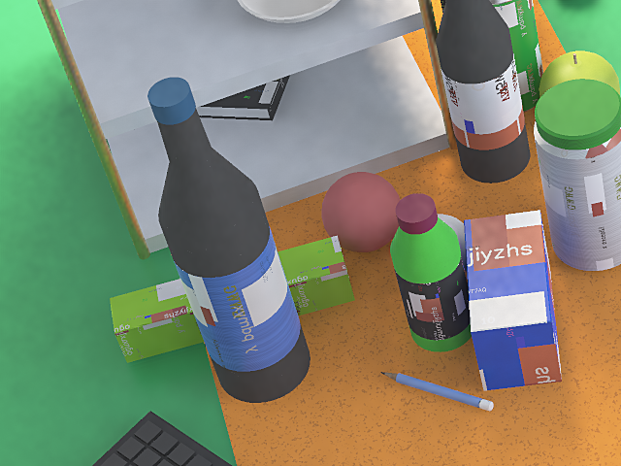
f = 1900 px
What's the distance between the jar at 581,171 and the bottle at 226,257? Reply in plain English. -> The segment joining the jar at 581,171 and the bottle at 226,257 has a length of 0.28 metres.
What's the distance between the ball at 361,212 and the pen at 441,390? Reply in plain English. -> The segment joining the ball at 361,212 and the pen at 441,390 has a length of 0.17 metres.
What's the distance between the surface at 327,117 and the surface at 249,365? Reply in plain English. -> The segment joining the surface at 327,117 and the surface at 249,365 has a length of 0.30 metres.
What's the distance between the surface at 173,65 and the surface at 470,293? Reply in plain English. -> The segment joining the surface at 173,65 and the surface at 470,293 has a length of 0.32 metres.
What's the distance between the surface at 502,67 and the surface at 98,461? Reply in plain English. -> The segment joining the surface at 502,67 and the surface at 98,461 has a length of 0.45 metres.
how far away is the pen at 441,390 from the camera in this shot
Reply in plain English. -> In camera coordinates, the pen at 441,390 has a depth of 1.46 metres.
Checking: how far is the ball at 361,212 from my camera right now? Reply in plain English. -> Judging by eye, the ball at 361,212 is 1.53 metres from the camera.
